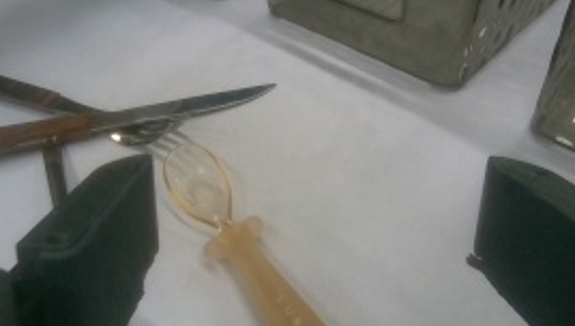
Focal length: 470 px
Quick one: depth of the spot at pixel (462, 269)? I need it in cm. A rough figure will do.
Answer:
19
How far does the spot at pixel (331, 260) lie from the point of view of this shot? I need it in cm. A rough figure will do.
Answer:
19
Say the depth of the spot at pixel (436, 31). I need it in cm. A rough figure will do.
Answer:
23
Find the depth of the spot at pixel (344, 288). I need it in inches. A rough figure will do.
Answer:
7
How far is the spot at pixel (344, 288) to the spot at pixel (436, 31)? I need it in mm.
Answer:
136
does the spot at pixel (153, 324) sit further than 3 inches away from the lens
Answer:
Yes.
